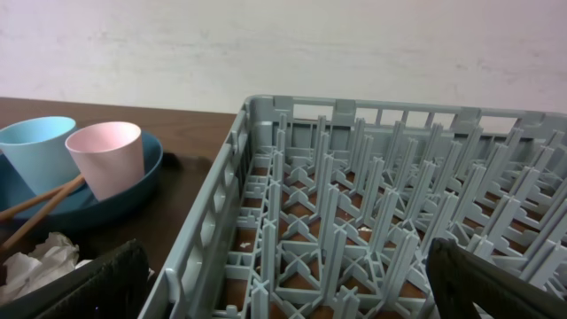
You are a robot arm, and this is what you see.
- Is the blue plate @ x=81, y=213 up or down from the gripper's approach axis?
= down
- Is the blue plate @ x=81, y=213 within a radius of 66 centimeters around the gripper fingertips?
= yes
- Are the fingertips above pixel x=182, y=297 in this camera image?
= yes
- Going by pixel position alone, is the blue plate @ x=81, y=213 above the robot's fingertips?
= yes
